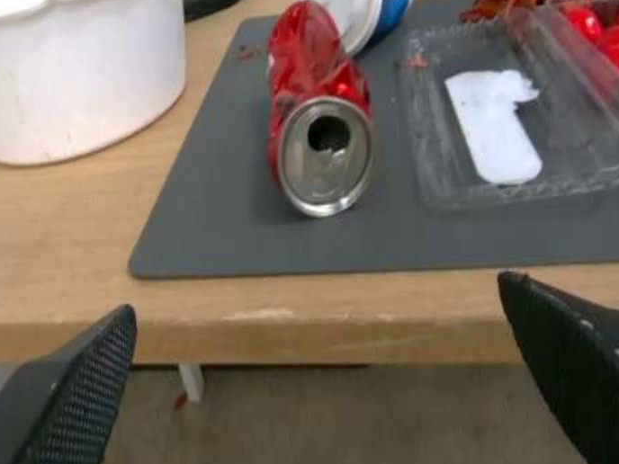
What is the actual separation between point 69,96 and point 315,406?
2.907 ft

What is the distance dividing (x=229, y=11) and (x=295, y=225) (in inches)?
16.71

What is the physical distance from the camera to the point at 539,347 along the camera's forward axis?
10.2cm

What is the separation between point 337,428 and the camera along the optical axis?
3.398 feet

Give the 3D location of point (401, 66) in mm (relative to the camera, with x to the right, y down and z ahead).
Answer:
(76, -103, 379)

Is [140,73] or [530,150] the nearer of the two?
[530,150]

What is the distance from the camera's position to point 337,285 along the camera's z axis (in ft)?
0.73

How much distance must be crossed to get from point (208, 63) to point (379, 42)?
17.8 centimetres

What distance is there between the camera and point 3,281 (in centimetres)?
25.1

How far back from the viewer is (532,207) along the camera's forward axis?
0.24 meters

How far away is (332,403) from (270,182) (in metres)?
0.87

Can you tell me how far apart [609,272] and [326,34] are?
18.1 centimetres

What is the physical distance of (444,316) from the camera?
0.669 ft

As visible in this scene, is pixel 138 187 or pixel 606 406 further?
pixel 138 187

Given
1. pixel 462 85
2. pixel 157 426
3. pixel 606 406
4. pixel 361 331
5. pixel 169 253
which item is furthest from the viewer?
pixel 157 426

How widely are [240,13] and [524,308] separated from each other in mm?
553

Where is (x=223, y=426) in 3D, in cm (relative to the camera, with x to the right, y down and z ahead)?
(-21.5, 36.4, 105.7)

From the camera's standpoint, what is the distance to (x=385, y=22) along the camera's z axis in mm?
435

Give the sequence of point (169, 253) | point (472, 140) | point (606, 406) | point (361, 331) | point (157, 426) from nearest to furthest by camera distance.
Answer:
point (606, 406) < point (361, 331) < point (169, 253) < point (472, 140) < point (157, 426)

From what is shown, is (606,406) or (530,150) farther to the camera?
(530,150)

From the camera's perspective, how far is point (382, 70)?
393 mm

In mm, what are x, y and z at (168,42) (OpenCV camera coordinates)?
(-119, -119, 366)

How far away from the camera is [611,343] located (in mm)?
82
